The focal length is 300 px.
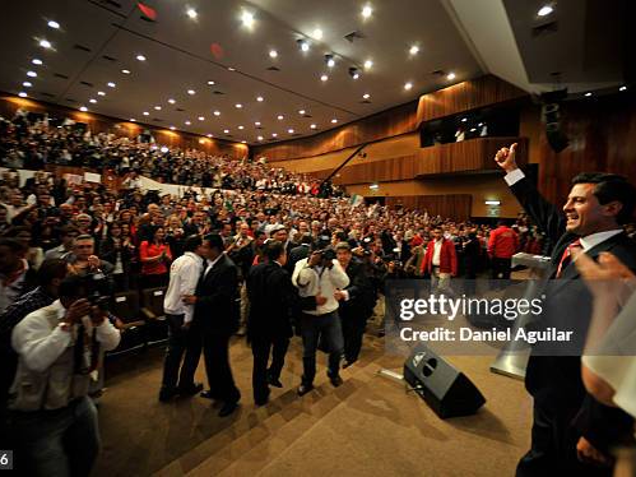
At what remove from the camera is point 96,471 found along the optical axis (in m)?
2.17

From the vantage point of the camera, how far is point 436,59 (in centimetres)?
971

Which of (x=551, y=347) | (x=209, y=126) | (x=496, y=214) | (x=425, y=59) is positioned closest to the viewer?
(x=551, y=347)

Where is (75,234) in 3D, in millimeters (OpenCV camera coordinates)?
(-2871, -52, 3561)

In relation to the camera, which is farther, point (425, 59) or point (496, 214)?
point (496, 214)

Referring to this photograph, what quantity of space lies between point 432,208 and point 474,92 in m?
4.76

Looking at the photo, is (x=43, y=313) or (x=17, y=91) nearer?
(x=43, y=313)

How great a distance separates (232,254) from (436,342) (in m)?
3.24

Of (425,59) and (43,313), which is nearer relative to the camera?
(43,313)

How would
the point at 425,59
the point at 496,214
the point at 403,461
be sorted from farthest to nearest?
the point at 496,214, the point at 425,59, the point at 403,461

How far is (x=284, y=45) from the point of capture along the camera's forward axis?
906 centimetres

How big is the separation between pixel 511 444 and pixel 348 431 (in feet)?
3.75

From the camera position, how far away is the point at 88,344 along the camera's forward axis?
1635 mm

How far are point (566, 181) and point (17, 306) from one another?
1212cm

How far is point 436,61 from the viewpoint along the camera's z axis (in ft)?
32.4

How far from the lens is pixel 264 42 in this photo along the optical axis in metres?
8.89

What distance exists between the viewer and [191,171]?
492 inches

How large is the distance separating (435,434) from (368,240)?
3436mm

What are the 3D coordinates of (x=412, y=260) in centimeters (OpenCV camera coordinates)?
(208, 49, 665)

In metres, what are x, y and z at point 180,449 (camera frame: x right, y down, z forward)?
(-1.10, 1.69, 2.41)

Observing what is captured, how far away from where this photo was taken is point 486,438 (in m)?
2.21

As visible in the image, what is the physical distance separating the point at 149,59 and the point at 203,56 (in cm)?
186

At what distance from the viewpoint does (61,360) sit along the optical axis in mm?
1572
